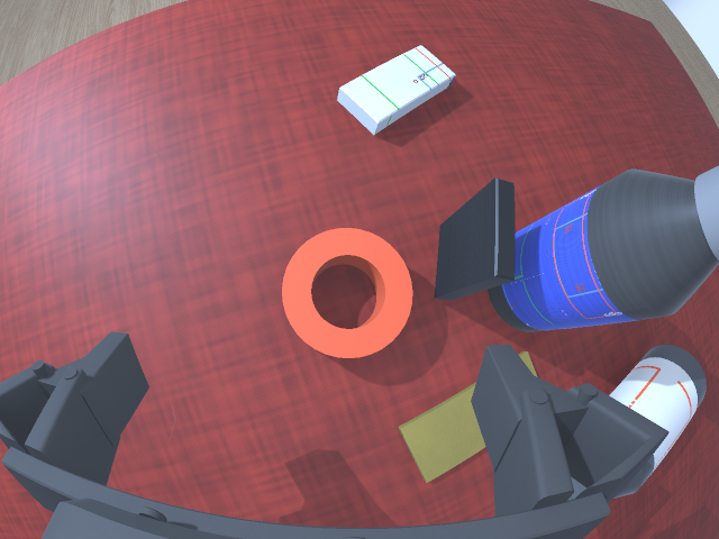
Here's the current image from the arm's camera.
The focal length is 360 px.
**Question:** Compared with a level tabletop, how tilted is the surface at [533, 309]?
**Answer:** approximately 90°

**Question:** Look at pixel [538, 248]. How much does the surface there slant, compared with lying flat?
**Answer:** approximately 90°

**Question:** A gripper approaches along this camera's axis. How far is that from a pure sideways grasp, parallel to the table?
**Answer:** approximately 75°

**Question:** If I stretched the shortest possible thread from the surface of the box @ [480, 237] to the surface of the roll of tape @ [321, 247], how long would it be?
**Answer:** approximately 0.7 inches

